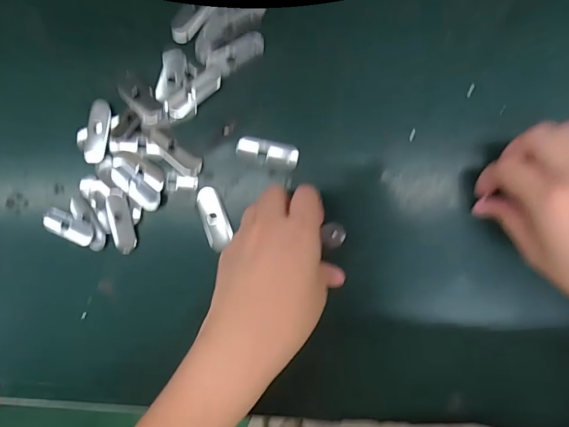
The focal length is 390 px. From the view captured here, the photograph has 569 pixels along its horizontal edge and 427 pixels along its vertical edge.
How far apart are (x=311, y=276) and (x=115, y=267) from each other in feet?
0.623

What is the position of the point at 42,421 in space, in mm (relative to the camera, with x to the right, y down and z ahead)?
(-732, 629, 1190)

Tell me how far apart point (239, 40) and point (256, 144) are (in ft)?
0.281

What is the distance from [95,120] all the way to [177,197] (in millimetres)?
98

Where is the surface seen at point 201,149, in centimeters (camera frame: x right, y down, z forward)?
(-6.8, -5.3, 32.5)

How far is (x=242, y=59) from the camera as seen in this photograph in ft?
1.053

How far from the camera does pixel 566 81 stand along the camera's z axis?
290 mm

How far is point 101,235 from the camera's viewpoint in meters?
0.338

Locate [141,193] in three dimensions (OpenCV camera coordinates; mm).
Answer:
(-119, -17, 329)

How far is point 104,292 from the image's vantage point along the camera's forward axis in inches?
13.43

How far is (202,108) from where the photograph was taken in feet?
1.070

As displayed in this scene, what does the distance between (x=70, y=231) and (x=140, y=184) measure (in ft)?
0.255

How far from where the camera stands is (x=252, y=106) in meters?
0.320

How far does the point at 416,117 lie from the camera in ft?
1.053

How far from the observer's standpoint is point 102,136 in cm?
33.8

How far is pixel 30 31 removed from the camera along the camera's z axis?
1.131ft

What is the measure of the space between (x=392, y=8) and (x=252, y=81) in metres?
0.124

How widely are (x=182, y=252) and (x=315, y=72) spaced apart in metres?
0.187
